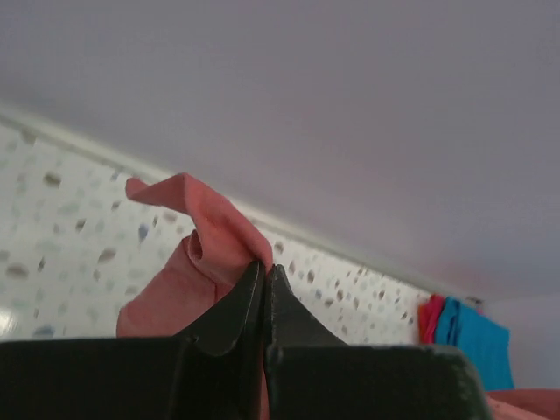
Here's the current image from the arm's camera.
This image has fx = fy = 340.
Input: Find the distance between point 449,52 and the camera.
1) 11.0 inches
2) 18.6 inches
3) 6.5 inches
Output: 1
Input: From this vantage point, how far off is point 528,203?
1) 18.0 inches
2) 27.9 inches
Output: 1
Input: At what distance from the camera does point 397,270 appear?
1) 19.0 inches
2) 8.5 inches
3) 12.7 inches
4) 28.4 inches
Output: 4
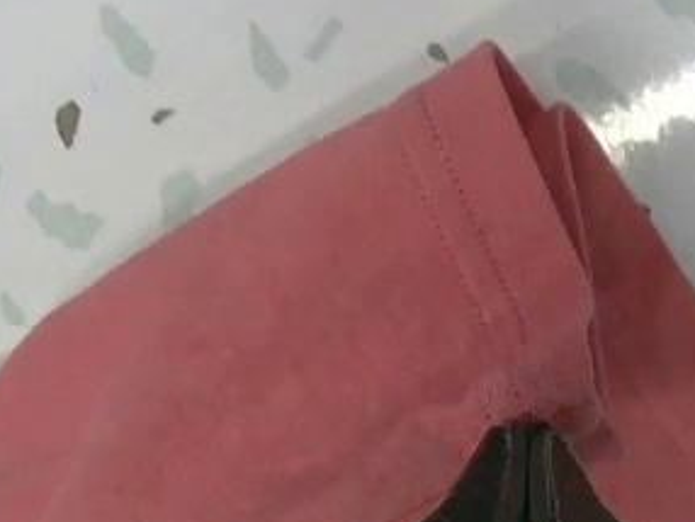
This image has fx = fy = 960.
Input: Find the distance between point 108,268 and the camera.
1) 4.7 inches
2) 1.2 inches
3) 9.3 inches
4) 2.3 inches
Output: 3
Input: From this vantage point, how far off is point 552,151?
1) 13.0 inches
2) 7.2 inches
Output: 2
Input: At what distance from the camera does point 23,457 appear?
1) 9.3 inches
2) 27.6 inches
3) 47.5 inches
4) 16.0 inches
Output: 1
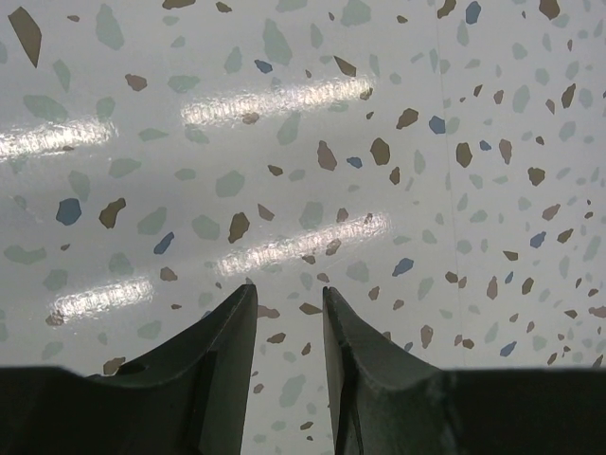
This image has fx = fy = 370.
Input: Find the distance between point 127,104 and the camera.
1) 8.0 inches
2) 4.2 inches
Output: 1
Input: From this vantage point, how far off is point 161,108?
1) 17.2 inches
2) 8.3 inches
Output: 2
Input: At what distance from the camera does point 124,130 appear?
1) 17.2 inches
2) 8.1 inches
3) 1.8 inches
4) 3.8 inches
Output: 2
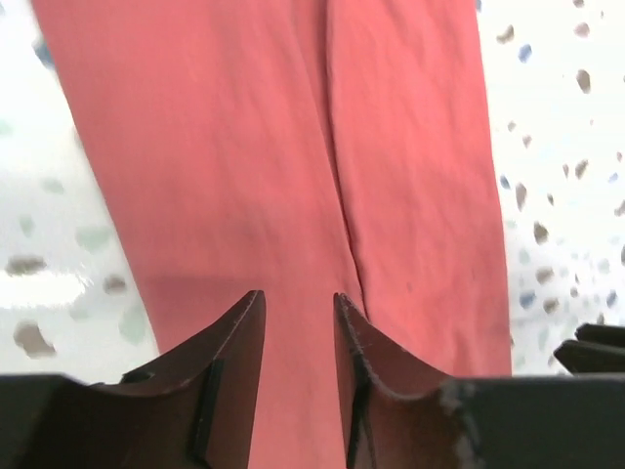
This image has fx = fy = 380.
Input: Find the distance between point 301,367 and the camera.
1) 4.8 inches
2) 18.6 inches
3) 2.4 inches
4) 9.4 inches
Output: 4
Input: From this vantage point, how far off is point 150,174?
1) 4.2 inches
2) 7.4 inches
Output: 2
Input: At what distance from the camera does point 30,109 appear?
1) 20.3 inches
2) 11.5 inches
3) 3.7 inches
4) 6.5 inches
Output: 4
